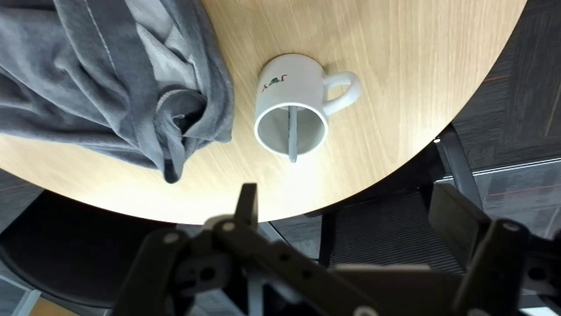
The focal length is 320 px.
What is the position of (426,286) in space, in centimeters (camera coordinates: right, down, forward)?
(4.0, 3.5, 8.9)

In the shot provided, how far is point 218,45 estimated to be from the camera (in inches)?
16.11

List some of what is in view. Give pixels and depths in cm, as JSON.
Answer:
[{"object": "cup", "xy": [289, 81], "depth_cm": 38.3}, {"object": "table", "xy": [416, 57], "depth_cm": 42.3}, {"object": "grey cloth", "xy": [110, 74], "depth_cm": 39.2}]

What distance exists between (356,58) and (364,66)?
0.018 m

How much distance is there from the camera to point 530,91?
4.255ft

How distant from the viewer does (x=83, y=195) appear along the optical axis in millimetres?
668

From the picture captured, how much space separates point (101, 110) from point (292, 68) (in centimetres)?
24.6

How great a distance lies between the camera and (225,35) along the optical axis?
0.410 metres

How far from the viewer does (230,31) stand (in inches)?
15.99

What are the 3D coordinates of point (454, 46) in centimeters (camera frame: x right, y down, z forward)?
(21.8, -14.4, 41.1)

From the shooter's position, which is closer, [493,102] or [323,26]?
[323,26]

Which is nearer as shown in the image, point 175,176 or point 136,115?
point 136,115

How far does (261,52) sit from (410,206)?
0.766 m

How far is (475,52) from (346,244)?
720mm

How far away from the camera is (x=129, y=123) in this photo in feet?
1.513

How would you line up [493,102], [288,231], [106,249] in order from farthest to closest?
[288,231] → [493,102] → [106,249]

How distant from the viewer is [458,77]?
1.447ft

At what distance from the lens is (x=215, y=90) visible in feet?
1.422
